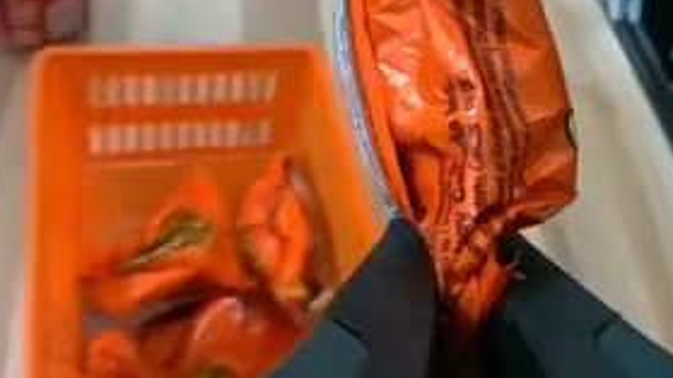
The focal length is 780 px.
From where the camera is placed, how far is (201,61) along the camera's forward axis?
314 millimetres

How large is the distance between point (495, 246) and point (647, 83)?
0.393 metres

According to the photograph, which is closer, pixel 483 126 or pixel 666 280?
pixel 483 126

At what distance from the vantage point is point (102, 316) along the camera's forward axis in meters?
0.267

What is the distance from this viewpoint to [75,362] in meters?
0.259

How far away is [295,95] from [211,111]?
3.6cm

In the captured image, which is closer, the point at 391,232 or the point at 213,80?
the point at 391,232

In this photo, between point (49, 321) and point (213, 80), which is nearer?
point (49, 321)

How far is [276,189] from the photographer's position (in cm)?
29.8

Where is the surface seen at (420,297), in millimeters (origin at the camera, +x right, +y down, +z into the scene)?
(9, 11, 80)

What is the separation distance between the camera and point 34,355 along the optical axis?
0.228 metres

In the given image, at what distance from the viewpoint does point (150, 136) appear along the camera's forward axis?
331 millimetres

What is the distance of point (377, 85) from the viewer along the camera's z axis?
94mm

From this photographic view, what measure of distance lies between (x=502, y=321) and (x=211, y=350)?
213mm

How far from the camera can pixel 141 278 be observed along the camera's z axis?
27.0cm

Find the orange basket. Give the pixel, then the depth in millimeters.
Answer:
(184, 83), 319 millimeters

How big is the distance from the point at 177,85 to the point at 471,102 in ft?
0.812

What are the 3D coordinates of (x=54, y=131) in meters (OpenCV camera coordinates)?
(-0.103, -0.022, 0.290)
